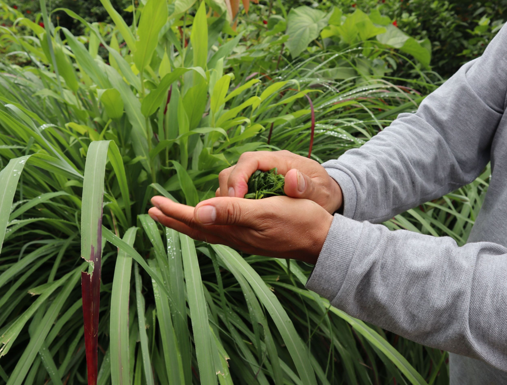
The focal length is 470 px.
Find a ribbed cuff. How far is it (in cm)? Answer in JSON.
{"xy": [335, 257], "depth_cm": 46.9}
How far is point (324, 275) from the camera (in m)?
0.47
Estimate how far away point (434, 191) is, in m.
0.69
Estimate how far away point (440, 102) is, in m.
0.68
